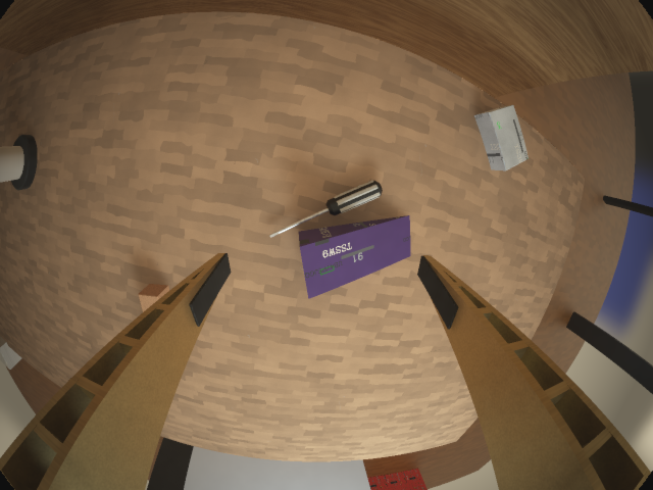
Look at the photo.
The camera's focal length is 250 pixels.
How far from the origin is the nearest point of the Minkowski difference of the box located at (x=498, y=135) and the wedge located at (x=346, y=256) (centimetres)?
13.9 cm
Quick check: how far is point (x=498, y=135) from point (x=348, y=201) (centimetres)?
20.5 cm
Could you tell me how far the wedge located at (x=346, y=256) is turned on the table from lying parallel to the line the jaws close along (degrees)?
8 degrees
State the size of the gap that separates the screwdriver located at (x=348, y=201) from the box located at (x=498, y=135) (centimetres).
16.3 cm
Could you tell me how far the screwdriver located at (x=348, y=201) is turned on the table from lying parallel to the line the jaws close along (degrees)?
24 degrees
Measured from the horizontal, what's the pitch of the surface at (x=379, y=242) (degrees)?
24 degrees
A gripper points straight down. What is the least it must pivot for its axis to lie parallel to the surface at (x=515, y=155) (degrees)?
90 degrees
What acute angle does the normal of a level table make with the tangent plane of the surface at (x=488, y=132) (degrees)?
0 degrees
